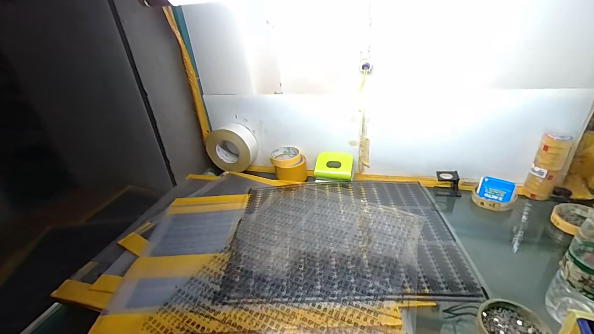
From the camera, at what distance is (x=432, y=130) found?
86.0 cm

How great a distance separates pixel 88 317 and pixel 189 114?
0.755 metres

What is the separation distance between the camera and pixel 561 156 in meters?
0.604

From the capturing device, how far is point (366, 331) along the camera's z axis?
16.58 inches

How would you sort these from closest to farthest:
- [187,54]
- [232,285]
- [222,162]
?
[232,285] → [187,54] → [222,162]

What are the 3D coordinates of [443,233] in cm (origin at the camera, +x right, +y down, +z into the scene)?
(29.3, 13.4, 58.6)

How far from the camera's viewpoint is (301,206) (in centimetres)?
71.0

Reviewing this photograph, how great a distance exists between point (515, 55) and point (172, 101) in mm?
1056

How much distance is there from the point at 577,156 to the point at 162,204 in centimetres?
103.3

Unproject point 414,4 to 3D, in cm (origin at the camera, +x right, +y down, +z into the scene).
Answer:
(30.8, -42.4, 76.6)

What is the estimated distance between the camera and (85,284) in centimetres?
56.8

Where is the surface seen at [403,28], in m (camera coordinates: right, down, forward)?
(0.290, -0.379, 0.799)

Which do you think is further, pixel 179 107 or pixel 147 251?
pixel 179 107

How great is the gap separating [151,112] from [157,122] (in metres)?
0.040

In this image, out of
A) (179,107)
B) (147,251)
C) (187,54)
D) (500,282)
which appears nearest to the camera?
(147,251)

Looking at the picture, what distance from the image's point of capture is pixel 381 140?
918 millimetres

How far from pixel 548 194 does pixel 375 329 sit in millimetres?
530

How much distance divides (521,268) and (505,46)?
0.562 metres

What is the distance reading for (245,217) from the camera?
692 millimetres

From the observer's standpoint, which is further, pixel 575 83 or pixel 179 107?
pixel 179 107

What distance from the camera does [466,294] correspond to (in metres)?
0.469

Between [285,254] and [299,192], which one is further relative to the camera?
[299,192]

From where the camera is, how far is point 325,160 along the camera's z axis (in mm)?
789
